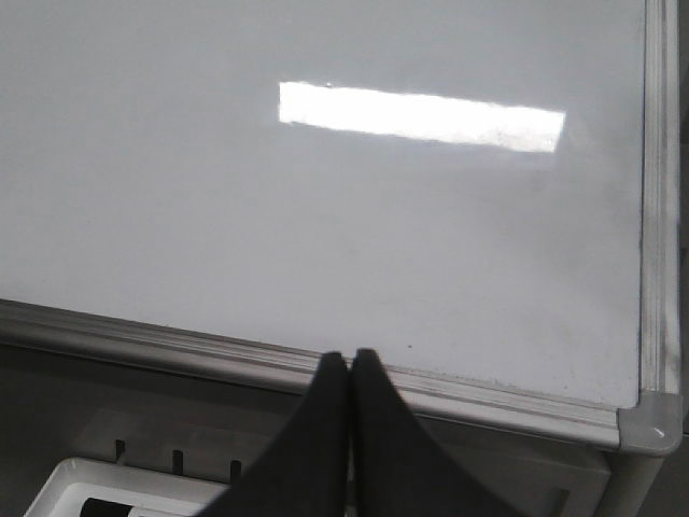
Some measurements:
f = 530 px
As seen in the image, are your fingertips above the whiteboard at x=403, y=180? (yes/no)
No.

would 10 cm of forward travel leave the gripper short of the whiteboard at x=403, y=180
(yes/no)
Yes.

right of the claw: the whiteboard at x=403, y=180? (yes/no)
Yes.

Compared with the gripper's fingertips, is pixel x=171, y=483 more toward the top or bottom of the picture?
Bottom.

